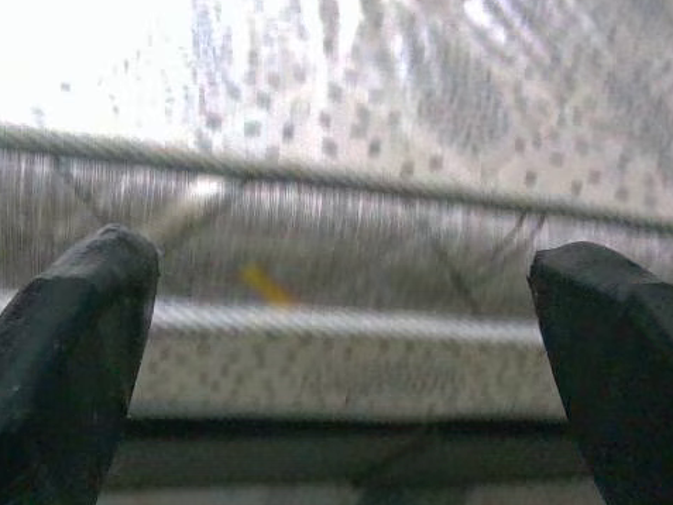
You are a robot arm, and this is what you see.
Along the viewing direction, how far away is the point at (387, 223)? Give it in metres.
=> 0.245 metres
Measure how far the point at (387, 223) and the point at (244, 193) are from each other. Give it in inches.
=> 2.5 inches
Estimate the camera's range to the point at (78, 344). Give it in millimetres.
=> 65 millimetres
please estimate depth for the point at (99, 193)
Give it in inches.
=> 8.1 inches
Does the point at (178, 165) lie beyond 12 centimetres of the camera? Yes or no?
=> yes
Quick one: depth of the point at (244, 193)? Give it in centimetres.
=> 22.2 centimetres
